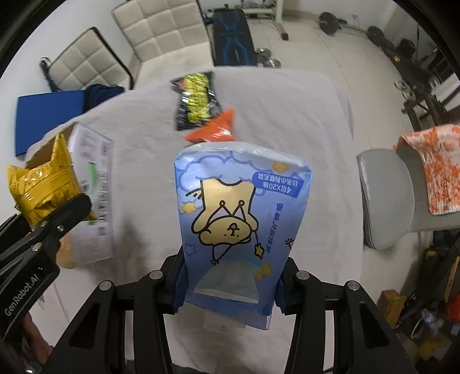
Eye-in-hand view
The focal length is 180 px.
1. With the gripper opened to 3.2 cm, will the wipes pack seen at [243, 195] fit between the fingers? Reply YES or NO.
NO
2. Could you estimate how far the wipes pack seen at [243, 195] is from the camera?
77 mm
